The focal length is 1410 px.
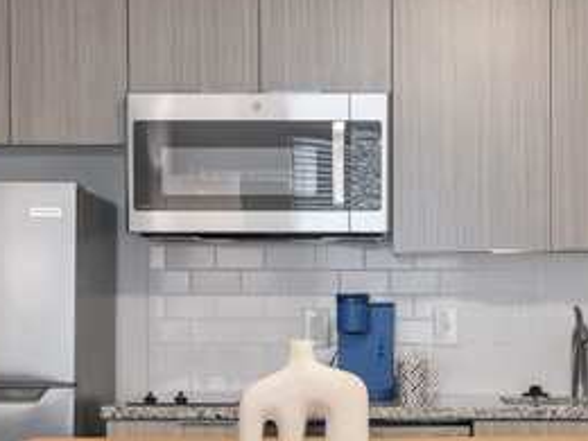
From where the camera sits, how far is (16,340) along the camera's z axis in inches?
156

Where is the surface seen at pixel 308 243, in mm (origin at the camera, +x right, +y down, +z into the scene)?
(48, 74, 4629)

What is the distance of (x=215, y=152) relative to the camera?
169 inches

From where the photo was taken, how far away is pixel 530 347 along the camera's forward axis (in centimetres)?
460

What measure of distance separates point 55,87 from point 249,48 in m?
0.61

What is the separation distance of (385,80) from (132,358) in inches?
49.1

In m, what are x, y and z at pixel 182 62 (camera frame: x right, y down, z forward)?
(-0.34, -0.48, 4.38)

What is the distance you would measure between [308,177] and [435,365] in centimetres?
81

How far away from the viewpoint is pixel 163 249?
4680mm

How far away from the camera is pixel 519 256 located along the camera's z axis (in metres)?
4.60

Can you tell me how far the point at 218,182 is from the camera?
4.29 metres

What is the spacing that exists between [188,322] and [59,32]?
102 cm

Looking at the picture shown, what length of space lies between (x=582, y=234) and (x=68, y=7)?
5.62ft

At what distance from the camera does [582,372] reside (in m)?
4.47

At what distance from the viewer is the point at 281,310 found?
464 centimetres

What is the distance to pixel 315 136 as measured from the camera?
429 cm

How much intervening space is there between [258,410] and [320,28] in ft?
6.08

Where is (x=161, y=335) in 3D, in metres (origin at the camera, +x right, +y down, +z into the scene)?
(-0.44, 0.38, 4.68)
